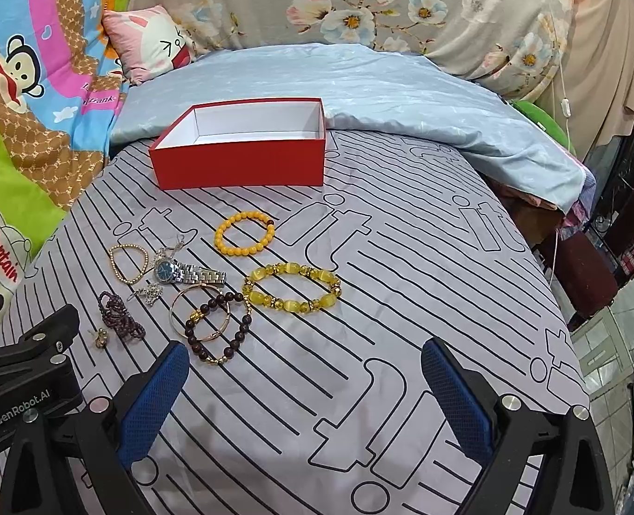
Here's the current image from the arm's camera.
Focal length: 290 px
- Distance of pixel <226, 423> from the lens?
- 17.2 centimeters.
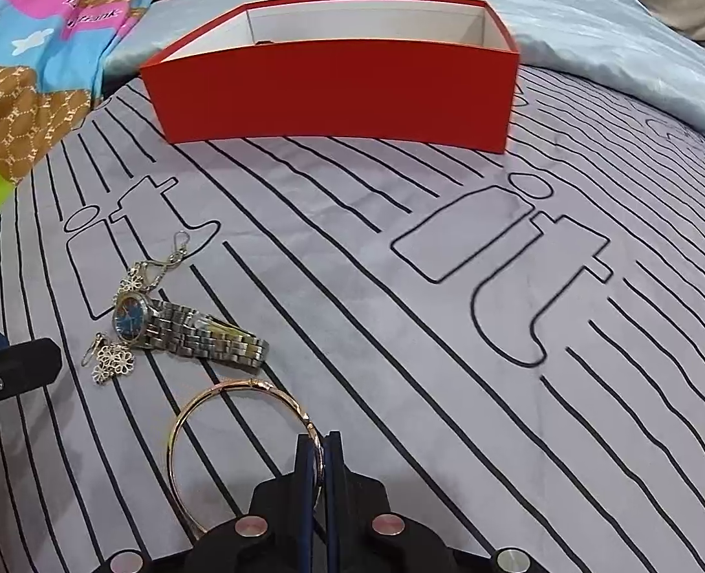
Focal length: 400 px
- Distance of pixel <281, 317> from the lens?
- 15.6 centimeters.
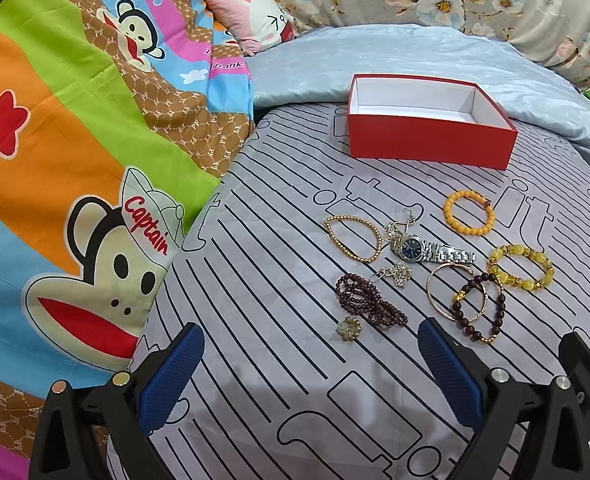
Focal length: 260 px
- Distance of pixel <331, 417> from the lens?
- 15.7 centimeters.
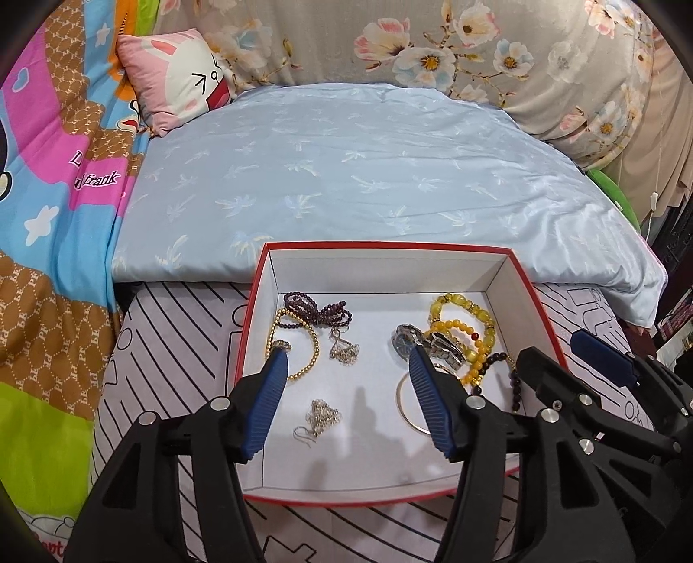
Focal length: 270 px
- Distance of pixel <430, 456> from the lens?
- 16.2 centimeters.
